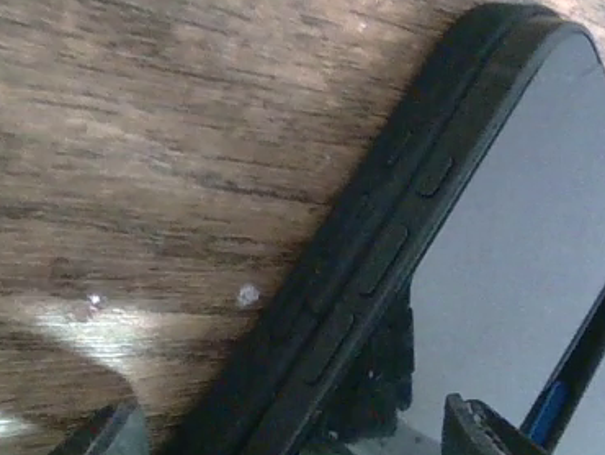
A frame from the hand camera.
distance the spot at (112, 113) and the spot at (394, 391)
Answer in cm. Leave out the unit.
6.1
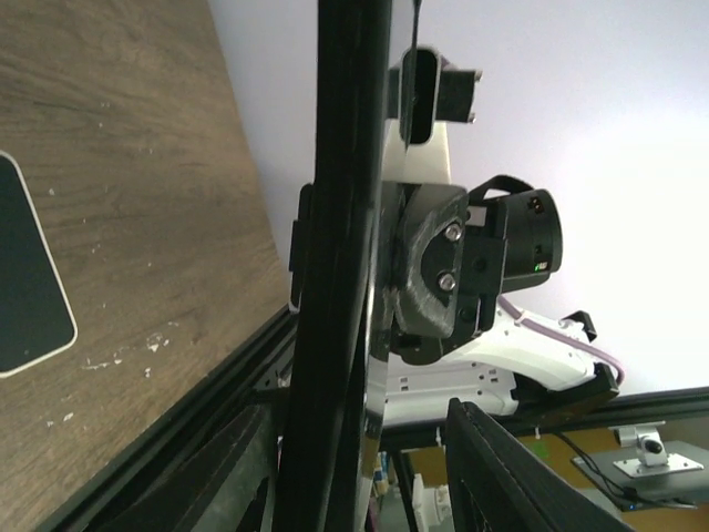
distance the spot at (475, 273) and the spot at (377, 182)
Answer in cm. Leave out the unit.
14.8
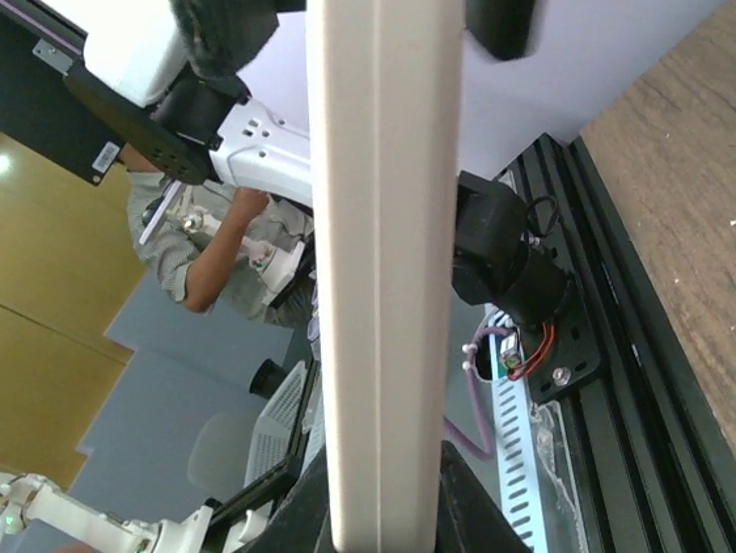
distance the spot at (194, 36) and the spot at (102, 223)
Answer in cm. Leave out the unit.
371.3
